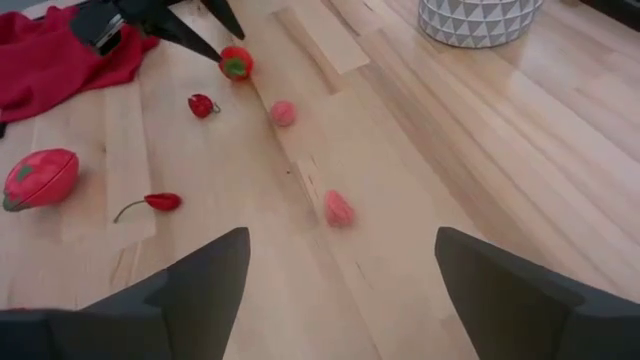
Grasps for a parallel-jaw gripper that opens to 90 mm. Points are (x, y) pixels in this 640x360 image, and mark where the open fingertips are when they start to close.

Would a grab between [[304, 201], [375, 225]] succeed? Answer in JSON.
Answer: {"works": true}

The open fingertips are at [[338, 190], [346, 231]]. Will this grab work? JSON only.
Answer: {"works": true}

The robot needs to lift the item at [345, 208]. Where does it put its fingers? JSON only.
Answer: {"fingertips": [[323, 231], [352, 196]]}

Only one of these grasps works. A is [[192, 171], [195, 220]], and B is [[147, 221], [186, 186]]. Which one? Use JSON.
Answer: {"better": "B", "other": "misses"}

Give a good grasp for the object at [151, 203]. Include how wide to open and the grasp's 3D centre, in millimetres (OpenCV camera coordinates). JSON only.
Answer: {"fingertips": [[165, 220], [166, 189]], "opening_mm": 35, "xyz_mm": [-143, 21, 305]}

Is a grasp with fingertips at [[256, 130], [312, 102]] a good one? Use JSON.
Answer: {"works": true}

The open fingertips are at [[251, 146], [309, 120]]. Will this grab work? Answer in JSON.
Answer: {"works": false, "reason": "misses"}

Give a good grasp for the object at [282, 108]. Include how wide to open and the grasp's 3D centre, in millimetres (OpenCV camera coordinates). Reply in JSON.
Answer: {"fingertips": [[263, 121], [304, 108]], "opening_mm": 45, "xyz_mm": [-36, -71, 345]}

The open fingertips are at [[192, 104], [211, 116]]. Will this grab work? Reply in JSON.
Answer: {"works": true}

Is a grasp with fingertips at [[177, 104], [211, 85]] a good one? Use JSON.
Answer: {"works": false, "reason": "misses"}

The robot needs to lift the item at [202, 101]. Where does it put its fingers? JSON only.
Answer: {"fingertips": [[185, 118], [221, 99]]}

